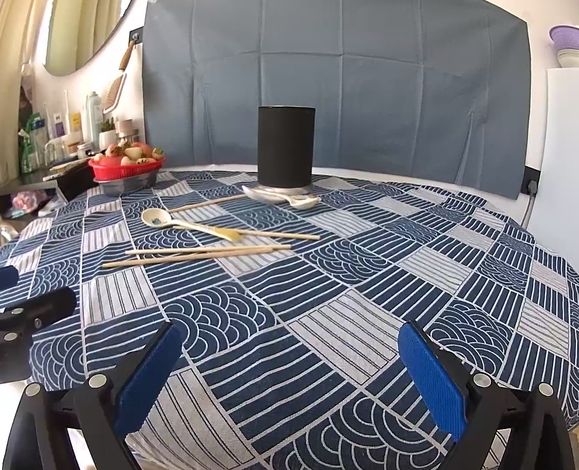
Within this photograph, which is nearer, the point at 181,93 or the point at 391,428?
the point at 391,428

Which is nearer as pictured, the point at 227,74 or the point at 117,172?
the point at 117,172

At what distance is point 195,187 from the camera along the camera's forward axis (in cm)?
52.2

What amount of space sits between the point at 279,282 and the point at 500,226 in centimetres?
45.6

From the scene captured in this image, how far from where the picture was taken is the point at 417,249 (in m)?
0.304

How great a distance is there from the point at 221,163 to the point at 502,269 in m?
0.690

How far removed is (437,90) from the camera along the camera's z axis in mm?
542

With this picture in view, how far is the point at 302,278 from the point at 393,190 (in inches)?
15.65

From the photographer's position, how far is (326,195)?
48.4cm

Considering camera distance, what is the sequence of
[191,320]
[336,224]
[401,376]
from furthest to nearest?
[336,224] → [191,320] → [401,376]

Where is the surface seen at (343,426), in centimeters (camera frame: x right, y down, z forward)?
(2.9, 10.2, 11.4)

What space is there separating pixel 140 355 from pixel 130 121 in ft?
2.699

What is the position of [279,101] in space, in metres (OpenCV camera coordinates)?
(-0.023, -0.339, 0.620)

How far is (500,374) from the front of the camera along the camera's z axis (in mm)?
130

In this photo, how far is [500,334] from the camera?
16.8 centimetres

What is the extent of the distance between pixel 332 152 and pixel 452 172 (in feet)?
1.116

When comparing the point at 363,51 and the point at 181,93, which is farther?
the point at 181,93

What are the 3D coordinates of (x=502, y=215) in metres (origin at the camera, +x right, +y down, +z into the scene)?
(0.487, -0.052, 0.471)

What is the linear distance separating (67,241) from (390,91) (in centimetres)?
73.6

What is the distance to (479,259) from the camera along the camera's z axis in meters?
0.289

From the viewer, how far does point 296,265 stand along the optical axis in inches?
10.39

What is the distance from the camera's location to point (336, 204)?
0.444 meters

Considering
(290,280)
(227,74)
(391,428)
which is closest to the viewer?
(391,428)
